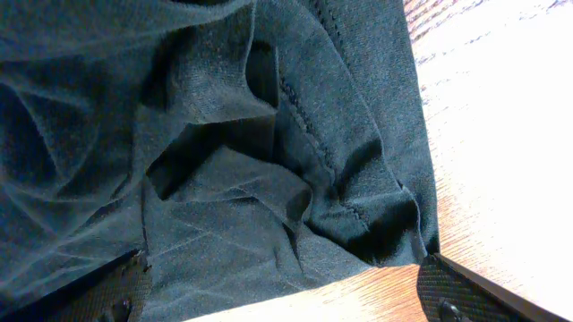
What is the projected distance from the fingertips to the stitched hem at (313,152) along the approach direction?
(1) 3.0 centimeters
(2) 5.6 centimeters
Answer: 1
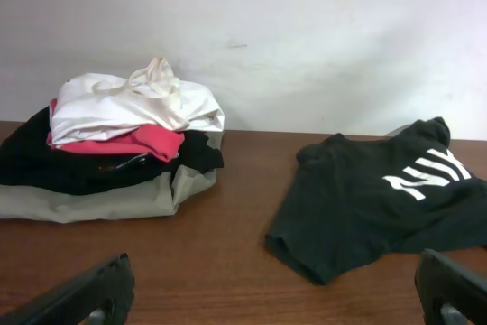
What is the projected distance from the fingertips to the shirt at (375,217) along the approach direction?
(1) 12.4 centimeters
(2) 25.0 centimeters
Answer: 2
